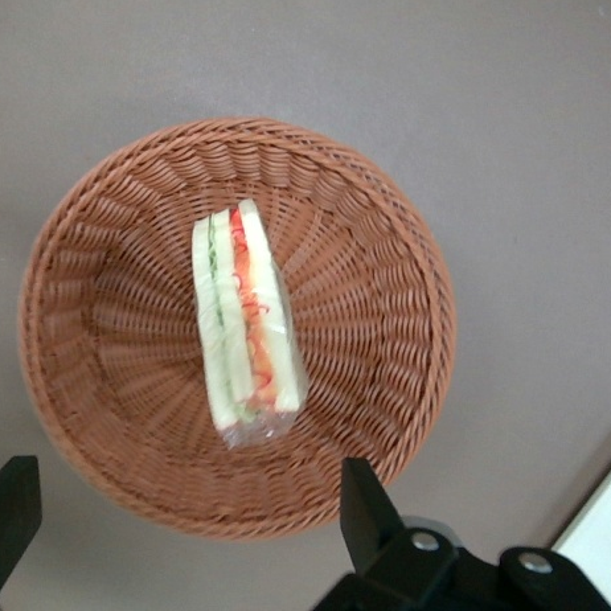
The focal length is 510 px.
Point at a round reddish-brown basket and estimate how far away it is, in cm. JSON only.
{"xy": [110, 340], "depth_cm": 39.2}
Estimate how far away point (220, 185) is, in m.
0.365
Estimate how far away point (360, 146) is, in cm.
36.8
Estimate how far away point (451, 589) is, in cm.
9.5
